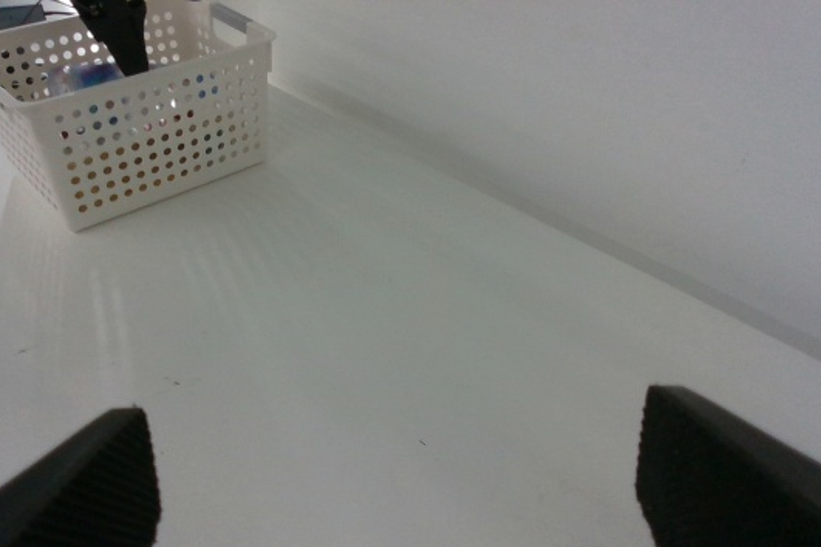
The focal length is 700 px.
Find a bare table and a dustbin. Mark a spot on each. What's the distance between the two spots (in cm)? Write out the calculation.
Bare table: at (388, 309), depth ≈ 58.8 cm
Dustbin: at (143, 125), depth ≈ 66.0 cm
Gap across the image ≈ 28.5 cm
Depth gap = 66.0 - 58.8 = 7.2 cm
Straight-line distance = √(gap across the image² + depth gap²) = √(28.5² + 7.2²) = 29.4 cm
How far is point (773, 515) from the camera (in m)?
0.084
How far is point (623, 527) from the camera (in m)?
0.446
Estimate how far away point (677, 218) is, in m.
0.671
